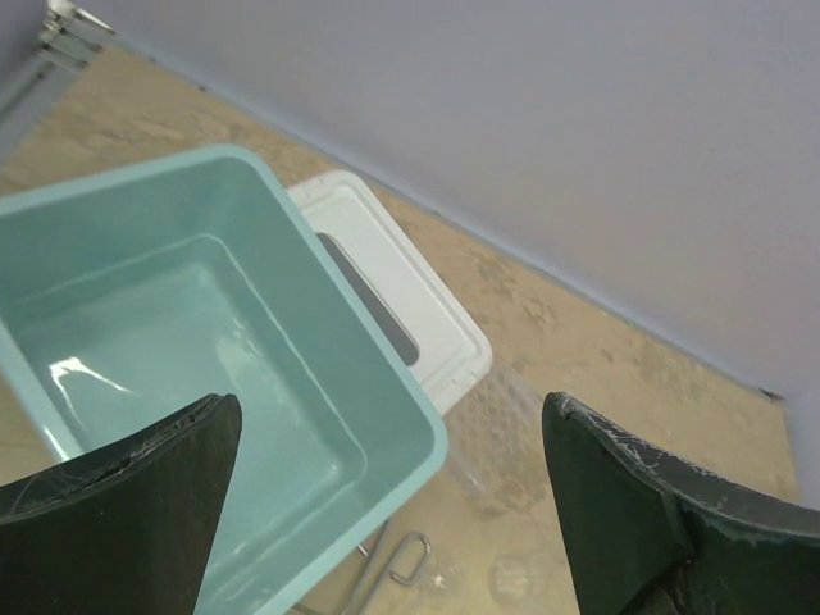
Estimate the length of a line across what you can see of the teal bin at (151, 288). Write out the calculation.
True size ~ 28.7 cm
Opposite edges: (72, 182), (336, 564)
Apparent size = sqrt((336 - 72)**2 + (564 - 182)**2) = 464 px
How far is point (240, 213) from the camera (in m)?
0.453
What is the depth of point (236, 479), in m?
0.453
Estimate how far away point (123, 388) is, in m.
0.439
